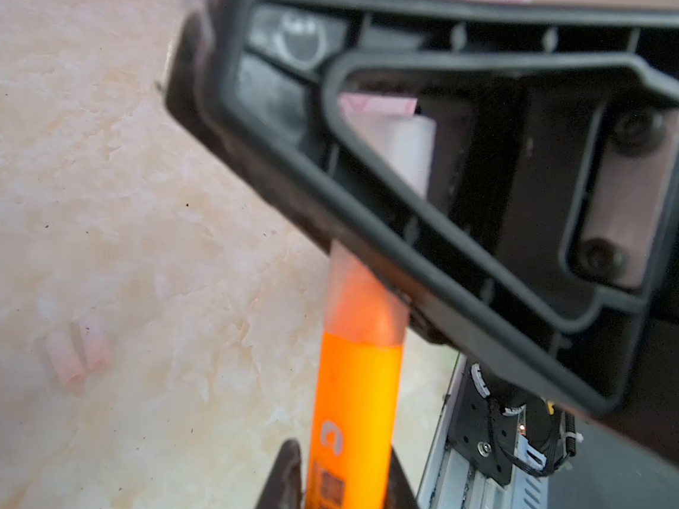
Camera-wise, point (13, 43) or the orange pen at pixel (354, 416), which is closer? Answer: orange pen at pixel (354, 416)
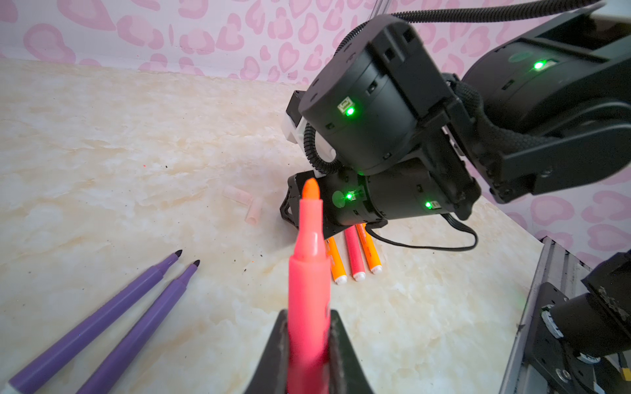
Camera-wise, point (162, 326) or point (356, 164), which is closer? Answer: point (356, 164)
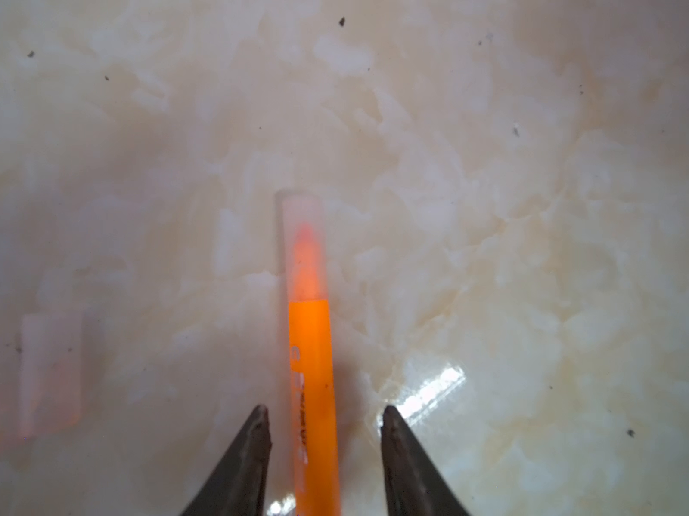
Camera-wise, point (25, 294) or point (508, 54), which is closer? Answer: point (25, 294)
